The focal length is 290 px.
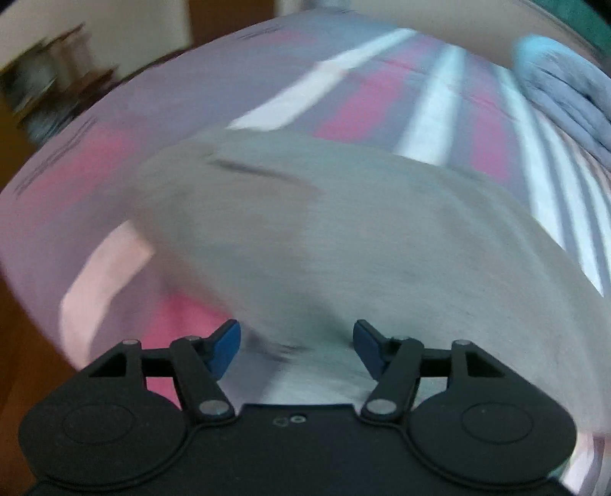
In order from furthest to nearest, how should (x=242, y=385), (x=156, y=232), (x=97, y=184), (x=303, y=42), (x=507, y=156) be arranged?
(x=303, y=42) → (x=507, y=156) → (x=97, y=184) → (x=156, y=232) → (x=242, y=385)

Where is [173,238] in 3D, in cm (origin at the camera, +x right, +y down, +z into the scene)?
(-10.1, -1.8, 20.7)

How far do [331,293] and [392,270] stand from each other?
54mm

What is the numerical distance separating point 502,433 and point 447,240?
21.2 cm

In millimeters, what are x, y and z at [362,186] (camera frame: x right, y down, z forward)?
(58, -69, 250)

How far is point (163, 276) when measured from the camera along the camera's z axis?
20.2 centimetres

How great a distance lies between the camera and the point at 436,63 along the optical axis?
0.54m

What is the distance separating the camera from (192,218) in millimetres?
215

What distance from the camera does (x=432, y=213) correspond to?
0.24 metres

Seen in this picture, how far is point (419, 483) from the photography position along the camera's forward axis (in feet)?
0.12

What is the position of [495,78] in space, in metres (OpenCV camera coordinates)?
(0.612, -0.574, 0.579)

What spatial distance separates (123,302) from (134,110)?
0.33 m

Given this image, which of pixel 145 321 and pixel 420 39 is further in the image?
pixel 420 39

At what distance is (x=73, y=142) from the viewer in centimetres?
30.4

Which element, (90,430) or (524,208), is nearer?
(90,430)

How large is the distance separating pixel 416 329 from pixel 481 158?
29.2 cm

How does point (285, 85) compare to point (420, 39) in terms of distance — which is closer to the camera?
point (285, 85)

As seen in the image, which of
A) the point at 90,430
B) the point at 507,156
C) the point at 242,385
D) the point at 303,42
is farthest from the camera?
the point at 303,42

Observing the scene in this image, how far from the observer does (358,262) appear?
21.1 cm

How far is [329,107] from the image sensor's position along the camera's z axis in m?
0.35

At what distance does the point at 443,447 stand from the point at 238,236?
0.639ft

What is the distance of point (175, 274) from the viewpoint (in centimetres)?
20.0

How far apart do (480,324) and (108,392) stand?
0.24m
